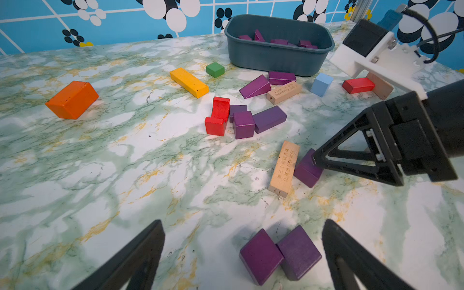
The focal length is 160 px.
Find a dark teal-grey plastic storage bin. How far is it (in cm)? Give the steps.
Position in the image: (276, 60)
Opposite edges: (227, 37), (328, 52)
Size in pixels = sqrt((328 - 227)**2 + (52 - 37)**2) = 102 px
Real size ~ 21.0 cm
Distance = focal length * real size / size in pixels = 160 * 21.0 / 102 = 32.9 cm
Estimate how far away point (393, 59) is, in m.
0.159
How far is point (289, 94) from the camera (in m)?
0.330
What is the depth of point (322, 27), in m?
0.410
